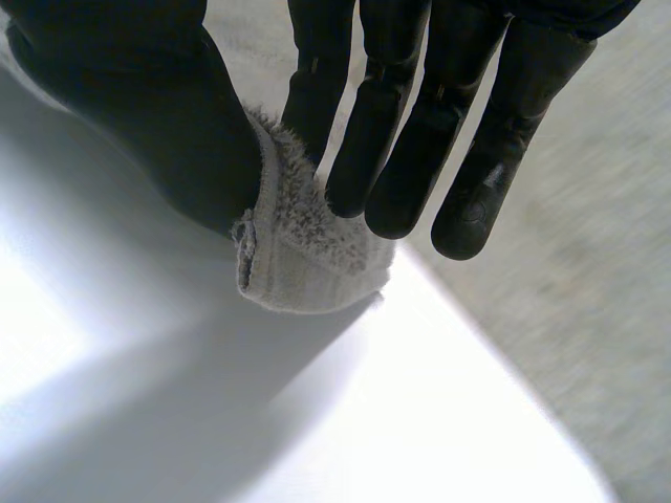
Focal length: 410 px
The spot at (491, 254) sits 542 millimetres from the camera.
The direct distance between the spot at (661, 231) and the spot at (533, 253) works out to 132 millimetres.
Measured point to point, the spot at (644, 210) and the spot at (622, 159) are 62 millimetres apart.
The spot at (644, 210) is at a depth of 461 millimetres.
